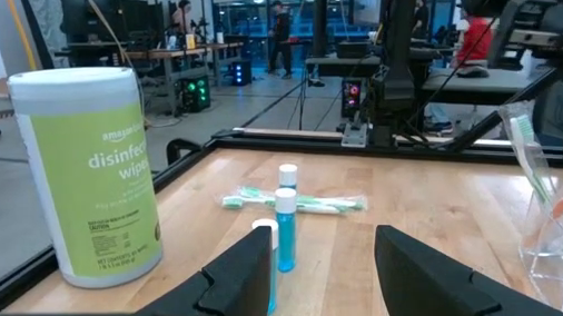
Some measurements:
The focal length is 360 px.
distance, fingertips to the green wipes canister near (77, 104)	11.5 inches.
